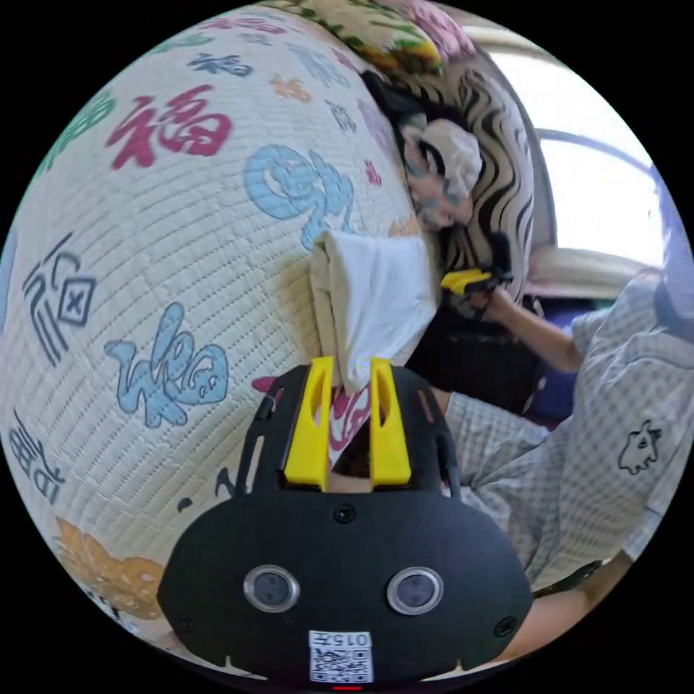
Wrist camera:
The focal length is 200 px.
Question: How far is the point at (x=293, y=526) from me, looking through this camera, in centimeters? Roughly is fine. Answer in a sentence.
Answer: In this image, the depth of the point at (x=293, y=526) is roughly 4 centimeters.

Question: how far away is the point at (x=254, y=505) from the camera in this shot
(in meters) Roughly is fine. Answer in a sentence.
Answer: Looking through the camera, the point at (x=254, y=505) is about 0.05 meters away.

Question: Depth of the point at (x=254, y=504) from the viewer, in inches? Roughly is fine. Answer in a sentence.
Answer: In camera coordinates, the point at (x=254, y=504) has a depth of 2 inches.

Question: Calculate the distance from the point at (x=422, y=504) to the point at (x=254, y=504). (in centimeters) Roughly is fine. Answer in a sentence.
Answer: The point at (x=254, y=504) lies at a distance from the point at (x=422, y=504) of about 5 centimeters.

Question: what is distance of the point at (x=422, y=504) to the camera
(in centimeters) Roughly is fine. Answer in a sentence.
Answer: Relative to the camera, the point at (x=422, y=504) sits at a depth of 5 centimeters.

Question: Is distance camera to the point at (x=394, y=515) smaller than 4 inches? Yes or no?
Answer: Yes.

